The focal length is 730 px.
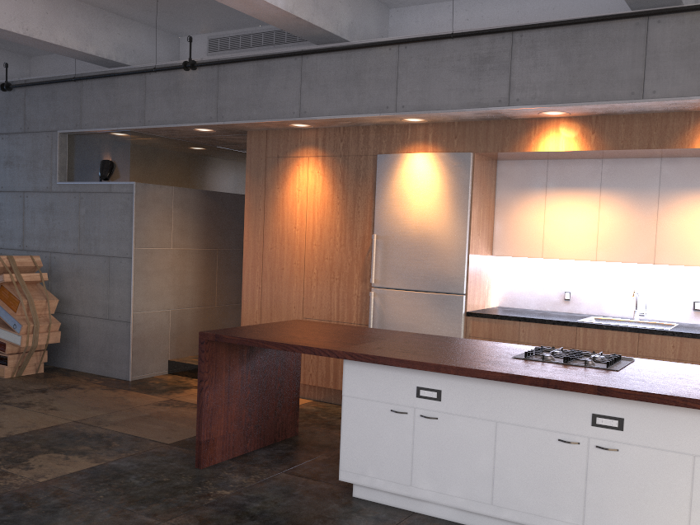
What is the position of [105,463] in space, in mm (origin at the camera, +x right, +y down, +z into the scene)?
(-1713, 1411, 5147)

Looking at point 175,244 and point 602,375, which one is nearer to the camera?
point 602,375

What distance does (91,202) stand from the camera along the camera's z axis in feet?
27.2

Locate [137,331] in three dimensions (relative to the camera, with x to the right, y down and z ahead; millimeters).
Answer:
(-2312, 757, 8031)

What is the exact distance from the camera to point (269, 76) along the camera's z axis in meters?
6.94

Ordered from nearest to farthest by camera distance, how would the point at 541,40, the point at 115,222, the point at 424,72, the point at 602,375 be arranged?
the point at 602,375 → the point at 541,40 → the point at 424,72 → the point at 115,222

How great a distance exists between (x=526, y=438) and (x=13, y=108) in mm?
7625

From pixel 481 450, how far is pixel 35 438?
358 cm

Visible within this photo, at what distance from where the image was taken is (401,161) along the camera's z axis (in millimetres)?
6678

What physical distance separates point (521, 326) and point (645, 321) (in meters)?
1.10

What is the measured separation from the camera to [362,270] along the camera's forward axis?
6.98 meters

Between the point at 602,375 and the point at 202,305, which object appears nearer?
the point at 602,375

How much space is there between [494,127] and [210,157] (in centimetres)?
413

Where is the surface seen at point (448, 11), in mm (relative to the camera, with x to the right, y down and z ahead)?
(946, -2423, 7097)

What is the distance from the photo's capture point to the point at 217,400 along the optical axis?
519 cm

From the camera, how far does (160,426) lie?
6170 millimetres

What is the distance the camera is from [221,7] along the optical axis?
25.3 feet

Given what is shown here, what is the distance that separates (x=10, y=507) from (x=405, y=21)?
5506 mm

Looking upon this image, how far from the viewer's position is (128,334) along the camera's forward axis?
7987 mm

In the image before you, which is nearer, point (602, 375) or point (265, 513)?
point (602, 375)

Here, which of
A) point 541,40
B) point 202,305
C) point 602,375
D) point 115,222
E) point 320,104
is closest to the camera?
point 602,375

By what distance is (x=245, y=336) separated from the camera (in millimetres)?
4921

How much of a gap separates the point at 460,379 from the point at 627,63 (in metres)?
2.71
